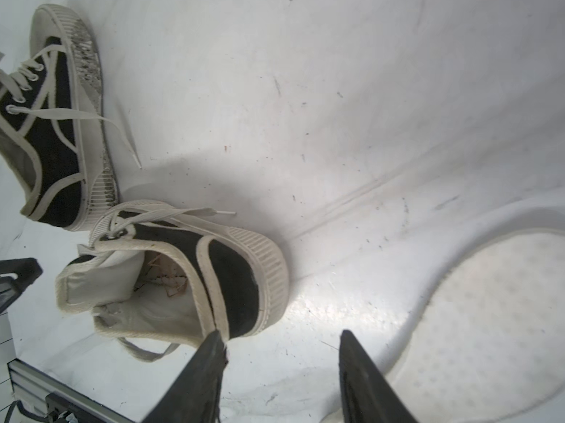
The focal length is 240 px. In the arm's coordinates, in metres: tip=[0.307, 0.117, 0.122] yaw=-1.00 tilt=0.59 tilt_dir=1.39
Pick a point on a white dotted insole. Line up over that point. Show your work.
White dotted insole: at (506, 333)
Where the gripper would land: (342, 265)
Offset right in the image ≈ 0.101 m
Offset up in the image ≈ -0.027 m
Image right, in the arm's axes = (cos(yaw), sin(yaw)) = (cos(-1.00), sin(-1.00)) = (0.540, -0.841)
Image up, in the arm's axes = (-sin(yaw), cos(yaw)) = (0.841, 0.540)
Move = offset right × image right + offset up × image up = 0.101 × (0.540, -0.841) + (-0.027) × (0.841, 0.540) = (0.032, -0.100) m
New position = tip + move = (0.307, 0.117) + (0.032, -0.100) = (0.339, 0.017) m
Length of the move = √(0.032² + (-0.100)²) = 0.105 m
Lined up already (within 0.02 m)? 0.105 ≥ 0.02, so no
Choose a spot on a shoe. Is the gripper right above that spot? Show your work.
Shoe: at (38, 107)
Where the gripper would land: (342, 265)
Offset right in the image ≈ -0.293 m
Offset up in the image ≈ 0.131 m
Image right, in the arm's axes = (cos(yaw), sin(yaw)) = (cos(-1.00), sin(-1.00)) = (0.540, -0.841)
Image up, in the arm's axes = (-sin(yaw), cos(yaw)) = (0.841, 0.540)
Move = offset right × image right + offset up × image up = -0.293 × (0.540, -0.841) + 0.131 × (0.841, 0.540) = (-0.048, 0.317) m
New position = tip + move = (0.307, 0.117) + (-0.048, 0.317) = (0.259, 0.434) m
Length of the move = √((-0.048)² + 0.317²) = 0.321 m
Lined up (within 0.02 m)? 0.321 ≥ 0.02, so no
